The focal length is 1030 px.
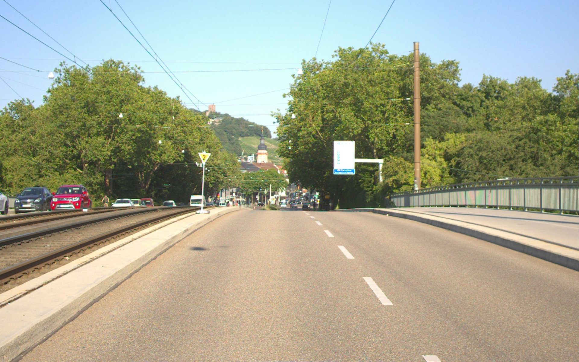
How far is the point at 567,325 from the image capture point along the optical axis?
33.1 ft

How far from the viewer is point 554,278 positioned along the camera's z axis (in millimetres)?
14417

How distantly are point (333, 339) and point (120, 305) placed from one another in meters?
2.95

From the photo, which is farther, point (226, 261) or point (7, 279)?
point (226, 261)

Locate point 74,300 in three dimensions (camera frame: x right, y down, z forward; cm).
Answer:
(-214, 123, 1033)

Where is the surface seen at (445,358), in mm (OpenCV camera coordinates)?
(1276, 1455, 8356)

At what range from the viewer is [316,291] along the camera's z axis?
12502mm

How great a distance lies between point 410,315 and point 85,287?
360 centimetres

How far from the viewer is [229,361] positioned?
8.10 metres

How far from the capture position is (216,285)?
42.5 ft

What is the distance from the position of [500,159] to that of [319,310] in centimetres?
6752

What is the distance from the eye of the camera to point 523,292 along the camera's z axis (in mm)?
12744

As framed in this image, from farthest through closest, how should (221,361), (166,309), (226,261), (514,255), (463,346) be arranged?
1. (514,255)
2. (226,261)
3. (166,309)
4. (463,346)
5. (221,361)

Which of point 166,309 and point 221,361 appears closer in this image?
point 221,361

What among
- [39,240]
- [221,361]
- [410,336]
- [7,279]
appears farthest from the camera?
[39,240]

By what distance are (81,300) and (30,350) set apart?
87.7 inches

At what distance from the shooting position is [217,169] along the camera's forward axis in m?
33.0

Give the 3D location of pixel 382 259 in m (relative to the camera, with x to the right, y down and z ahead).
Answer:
(1.56, 1.34, 16.95)

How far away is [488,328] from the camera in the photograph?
9.82 metres

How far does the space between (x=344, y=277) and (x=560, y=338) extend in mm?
5027

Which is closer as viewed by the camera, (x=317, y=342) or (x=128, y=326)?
(x=317, y=342)

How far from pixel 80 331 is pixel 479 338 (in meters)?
3.60

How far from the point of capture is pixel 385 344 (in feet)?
29.1
